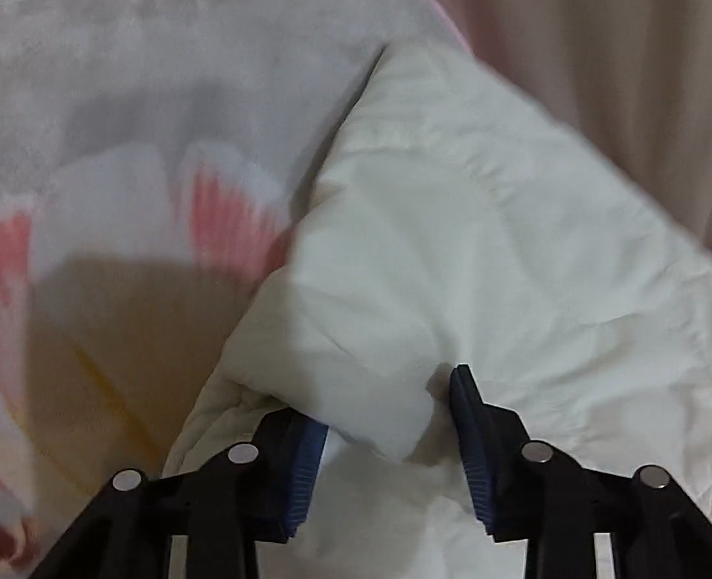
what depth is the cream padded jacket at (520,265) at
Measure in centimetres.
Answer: 17.1 cm.
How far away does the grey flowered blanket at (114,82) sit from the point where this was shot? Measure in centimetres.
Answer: 14.1 cm.
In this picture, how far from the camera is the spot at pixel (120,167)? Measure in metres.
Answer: 0.136 m.
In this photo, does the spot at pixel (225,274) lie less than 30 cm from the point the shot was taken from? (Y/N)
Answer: Y.
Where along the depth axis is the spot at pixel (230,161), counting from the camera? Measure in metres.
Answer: 0.156 m.
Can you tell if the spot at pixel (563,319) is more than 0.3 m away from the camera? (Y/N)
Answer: N.
